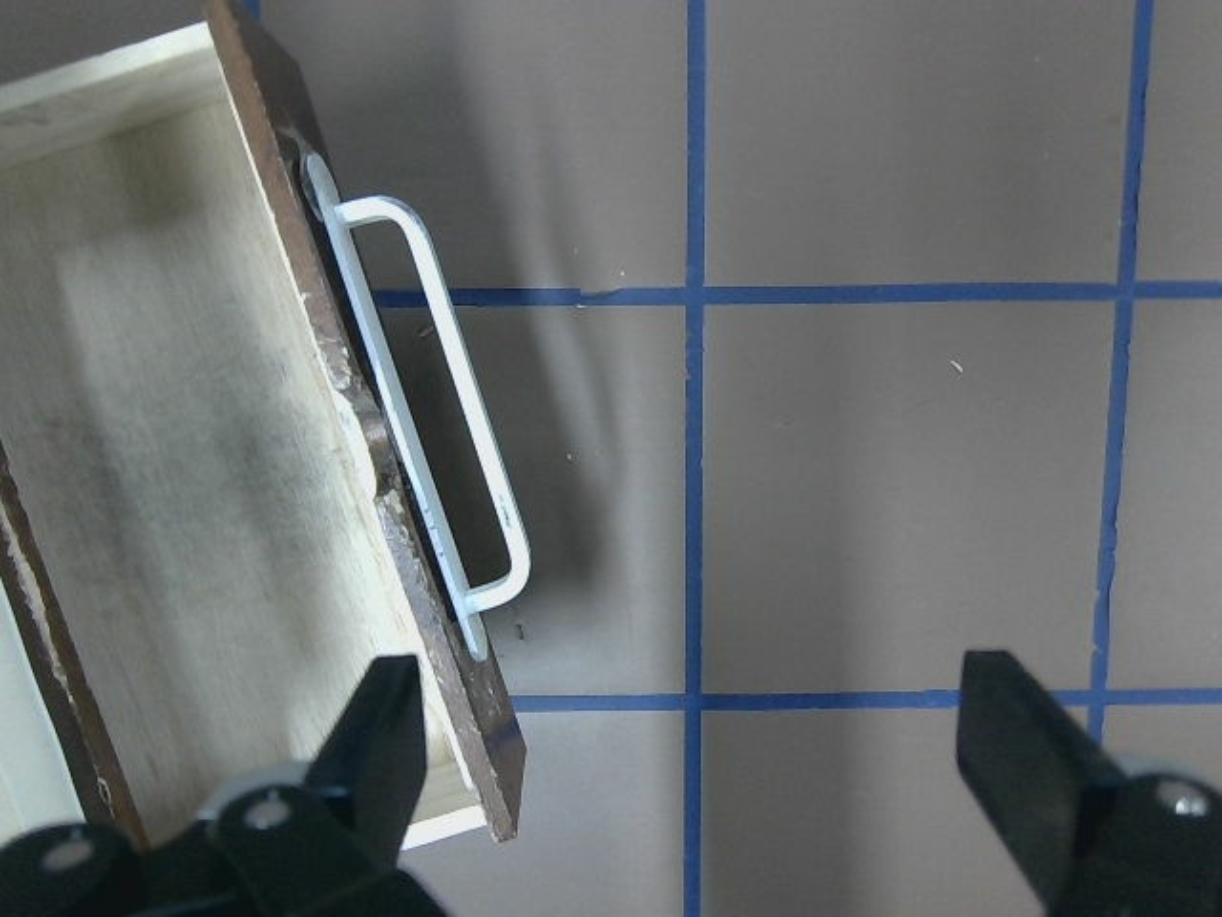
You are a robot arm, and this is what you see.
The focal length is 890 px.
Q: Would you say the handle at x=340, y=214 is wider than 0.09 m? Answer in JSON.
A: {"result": false}
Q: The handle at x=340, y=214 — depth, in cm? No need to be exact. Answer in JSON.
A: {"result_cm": 33}
